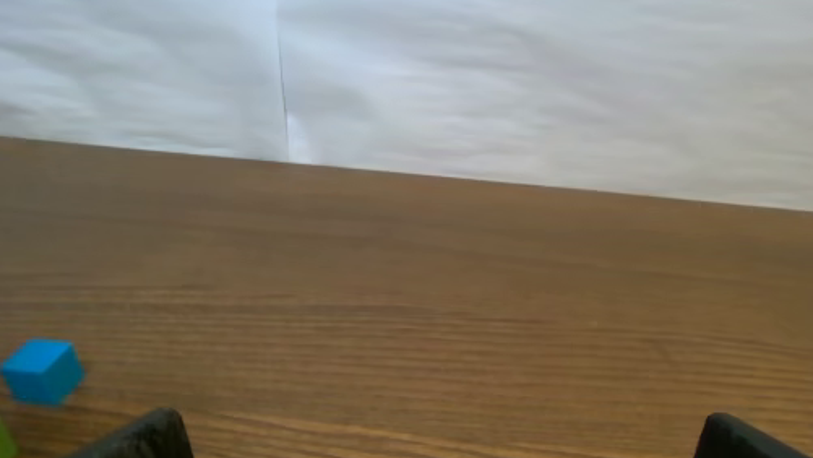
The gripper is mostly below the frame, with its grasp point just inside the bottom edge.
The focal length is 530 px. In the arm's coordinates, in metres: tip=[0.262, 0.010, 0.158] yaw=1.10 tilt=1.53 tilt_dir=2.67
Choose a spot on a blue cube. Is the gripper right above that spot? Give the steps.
Blue cube: at (41, 369)
Going straight down, the gripper lands: below the image
Error right in the image ~ -0.222 m
Error up in the image ~ 0.156 m
Image right, in the arm's axes = (cos(yaw), sin(yaw)) = (cos(1.10), sin(1.10)) = (0.454, 0.891)
Image up, in the arm's axes = (-sin(yaw), cos(yaw)) = (-0.891, 0.454)
Move = error right * image right + error up * image up = -0.222 * (0.454, 0.891) + 0.156 * (-0.891, 0.454) = (-0.240, -0.127) m
Goal = tip + move = (0.262, 0.010) + (-0.240, -0.127) = (0.022, -0.117) m
Distance to move = sqrt((-0.240)**2 + (-0.127)**2) = 0.272 m
Lined up (within 0.02 m)? 0.272 >= 0.02, so no
